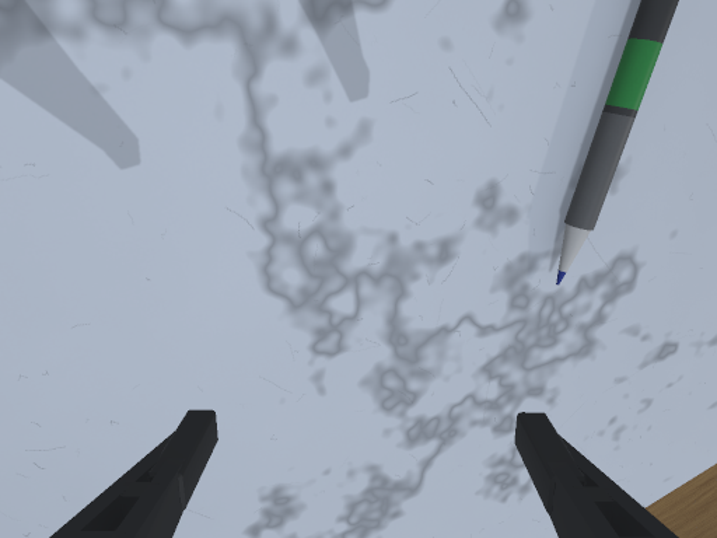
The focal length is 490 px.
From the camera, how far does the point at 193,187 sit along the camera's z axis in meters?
0.131

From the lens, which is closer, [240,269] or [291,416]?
[240,269]

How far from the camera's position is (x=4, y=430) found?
14.3 centimetres

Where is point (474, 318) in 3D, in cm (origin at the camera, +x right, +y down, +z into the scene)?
(4.2, 1.8, 17.7)

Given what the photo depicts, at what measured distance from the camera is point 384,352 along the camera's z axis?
17.2 centimetres

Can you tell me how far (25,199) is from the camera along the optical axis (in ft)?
0.395

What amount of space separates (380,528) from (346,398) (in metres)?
0.074

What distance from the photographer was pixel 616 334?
0.667ft

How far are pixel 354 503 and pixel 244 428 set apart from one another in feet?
0.207

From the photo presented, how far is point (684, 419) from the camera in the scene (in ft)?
0.798

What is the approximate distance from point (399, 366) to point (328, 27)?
111mm

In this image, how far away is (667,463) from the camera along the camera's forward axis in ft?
0.836

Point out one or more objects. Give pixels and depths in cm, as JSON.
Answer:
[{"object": "pen", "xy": [615, 123], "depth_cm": 15.1}]

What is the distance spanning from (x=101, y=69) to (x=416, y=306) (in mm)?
112

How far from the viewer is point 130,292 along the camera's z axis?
137 mm

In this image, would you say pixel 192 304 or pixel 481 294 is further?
pixel 481 294

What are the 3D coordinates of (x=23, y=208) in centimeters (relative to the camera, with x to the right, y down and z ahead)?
(-8.2, -1.5, 12.1)

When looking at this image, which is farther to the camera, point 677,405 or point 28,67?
point 677,405
